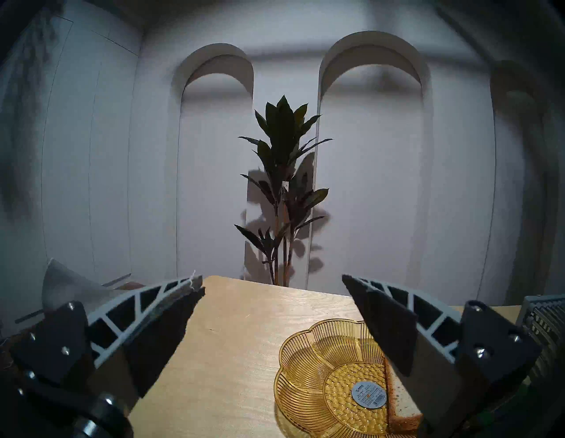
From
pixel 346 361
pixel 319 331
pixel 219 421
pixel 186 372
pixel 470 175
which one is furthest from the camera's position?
pixel 470 175

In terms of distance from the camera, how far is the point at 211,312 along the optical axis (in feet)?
1.21

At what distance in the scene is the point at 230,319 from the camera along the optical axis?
352mm

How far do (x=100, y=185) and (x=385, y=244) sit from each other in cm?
237.0

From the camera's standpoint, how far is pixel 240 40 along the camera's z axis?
1539 mm

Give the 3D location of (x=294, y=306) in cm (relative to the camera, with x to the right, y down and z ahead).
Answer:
(3.1, 17.2, 40.5)

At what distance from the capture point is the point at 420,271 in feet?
4.56

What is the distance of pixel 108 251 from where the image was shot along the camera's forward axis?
1.74 m

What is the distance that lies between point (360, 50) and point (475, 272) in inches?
73.98

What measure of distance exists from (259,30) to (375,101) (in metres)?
1.07

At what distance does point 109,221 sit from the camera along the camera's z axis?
1739 millimetres

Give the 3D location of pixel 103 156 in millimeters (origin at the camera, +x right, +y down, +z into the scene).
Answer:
(-1470, -514, 1607)

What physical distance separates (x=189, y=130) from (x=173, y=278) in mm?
1433

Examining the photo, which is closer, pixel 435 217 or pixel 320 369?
pixel 320 369

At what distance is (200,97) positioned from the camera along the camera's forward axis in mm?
1853

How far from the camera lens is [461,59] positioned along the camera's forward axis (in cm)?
117.1

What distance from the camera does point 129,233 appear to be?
195.8 cm

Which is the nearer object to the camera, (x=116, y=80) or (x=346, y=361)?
(x=346, y=361)

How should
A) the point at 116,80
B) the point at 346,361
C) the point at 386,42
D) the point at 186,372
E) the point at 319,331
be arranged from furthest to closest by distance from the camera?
1. the point at 116,80
2. the point at 386,42
3. the point at 319,331
4. the point at 346,361
5. the point at 186,372

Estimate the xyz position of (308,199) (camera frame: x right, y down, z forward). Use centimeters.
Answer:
(20.8, -12.1, 148.8)

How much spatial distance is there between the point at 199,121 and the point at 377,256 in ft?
6.26

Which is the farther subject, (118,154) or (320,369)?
(118,154)

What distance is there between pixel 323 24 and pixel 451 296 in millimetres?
2190
